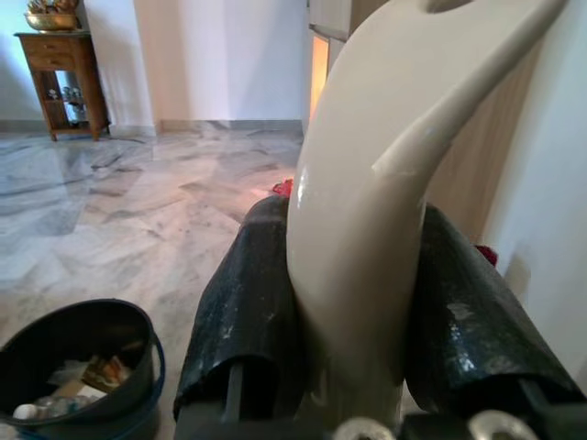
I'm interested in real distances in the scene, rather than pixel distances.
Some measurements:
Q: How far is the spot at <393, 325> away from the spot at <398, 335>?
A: 0.003 metres
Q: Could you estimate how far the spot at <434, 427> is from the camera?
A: 0.068 metres
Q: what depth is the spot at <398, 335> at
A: 0.063 metres
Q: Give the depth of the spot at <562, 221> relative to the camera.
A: 0.795 metres
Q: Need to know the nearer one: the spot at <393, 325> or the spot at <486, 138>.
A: the spot at <393, 325>
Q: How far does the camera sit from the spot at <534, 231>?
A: 0.874 metres
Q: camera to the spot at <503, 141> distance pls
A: 0.931 metres
